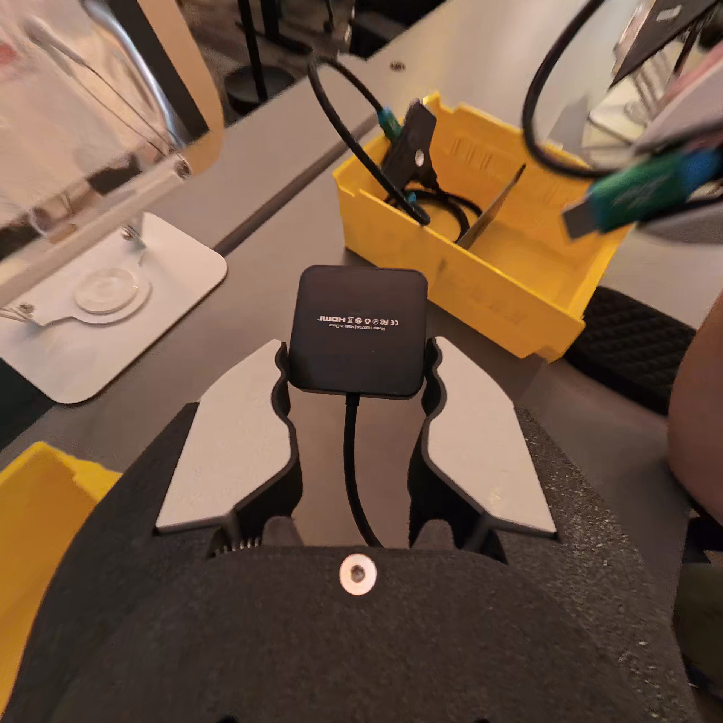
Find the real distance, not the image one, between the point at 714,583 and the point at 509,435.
approx. 46.5 cm

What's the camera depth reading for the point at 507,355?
approx. 35.7 cm

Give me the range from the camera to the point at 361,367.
approx. 13.2 cm

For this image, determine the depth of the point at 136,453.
approx. 28.5 cm

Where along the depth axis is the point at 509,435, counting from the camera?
approx. 8.1 cm

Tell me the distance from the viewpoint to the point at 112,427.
approx. 29.2 cm

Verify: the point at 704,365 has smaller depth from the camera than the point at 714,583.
yes

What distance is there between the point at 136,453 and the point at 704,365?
approx. 49.2 cm

